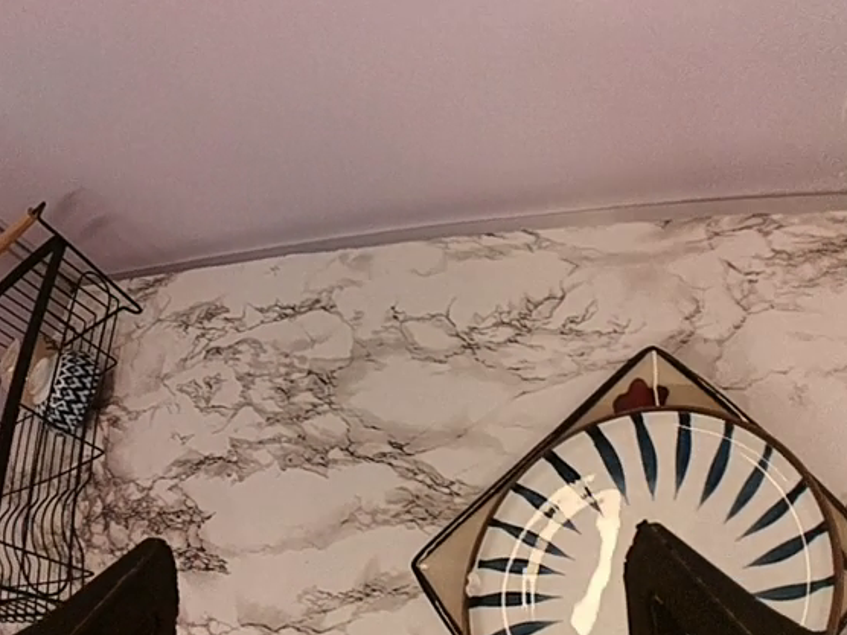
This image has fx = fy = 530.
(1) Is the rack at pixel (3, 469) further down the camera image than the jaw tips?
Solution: no
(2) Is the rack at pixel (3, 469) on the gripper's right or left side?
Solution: left
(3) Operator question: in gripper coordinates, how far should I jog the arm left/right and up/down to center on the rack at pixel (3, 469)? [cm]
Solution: left 33.5 and down 19.2
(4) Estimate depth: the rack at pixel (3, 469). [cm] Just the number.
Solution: 35.2
